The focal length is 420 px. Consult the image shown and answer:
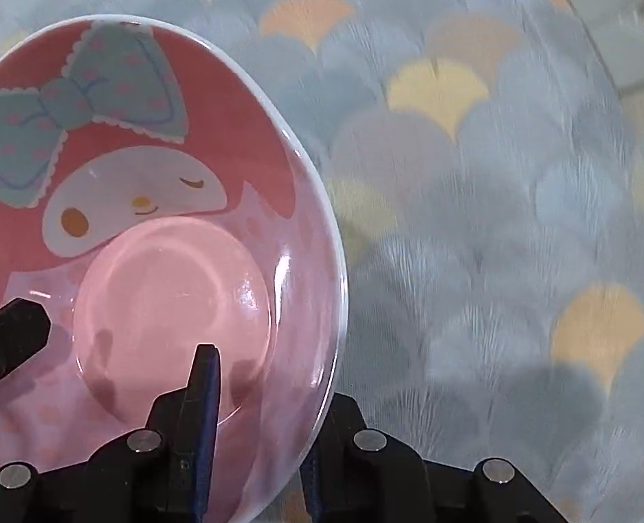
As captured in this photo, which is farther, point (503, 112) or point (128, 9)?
point (128, 9)

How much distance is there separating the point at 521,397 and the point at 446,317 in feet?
0.164

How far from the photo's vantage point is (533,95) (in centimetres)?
18.8

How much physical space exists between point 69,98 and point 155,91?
0.029 meters

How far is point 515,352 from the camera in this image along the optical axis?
0.167 metres

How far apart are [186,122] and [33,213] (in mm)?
66

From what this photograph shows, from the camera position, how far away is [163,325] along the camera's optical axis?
13.6cm

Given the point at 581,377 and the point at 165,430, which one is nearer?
the point at 165,430

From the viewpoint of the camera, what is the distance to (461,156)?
0.613 feet

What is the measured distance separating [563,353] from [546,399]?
21 mm

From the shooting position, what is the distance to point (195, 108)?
0.100 meters

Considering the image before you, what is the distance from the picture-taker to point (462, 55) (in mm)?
198

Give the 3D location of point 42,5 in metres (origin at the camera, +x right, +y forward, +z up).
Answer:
(-0.230, 0.256, 0.226)

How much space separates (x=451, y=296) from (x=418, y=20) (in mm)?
150

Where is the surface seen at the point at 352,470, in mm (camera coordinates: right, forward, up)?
(7, 74, -40)

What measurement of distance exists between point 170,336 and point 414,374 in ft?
0.324

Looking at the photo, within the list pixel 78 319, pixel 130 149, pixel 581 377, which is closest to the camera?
pixel 130 149

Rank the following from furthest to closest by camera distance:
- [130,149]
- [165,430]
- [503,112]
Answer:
[503,112], [130,149], [165,430]

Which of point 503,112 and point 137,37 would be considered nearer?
point 137,37

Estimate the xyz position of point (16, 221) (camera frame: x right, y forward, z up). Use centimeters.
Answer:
(-10.2, 11.5, 1.3)

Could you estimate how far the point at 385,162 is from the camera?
0.190 metres

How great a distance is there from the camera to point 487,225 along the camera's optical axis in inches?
7.04

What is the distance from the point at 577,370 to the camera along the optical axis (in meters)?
0.161
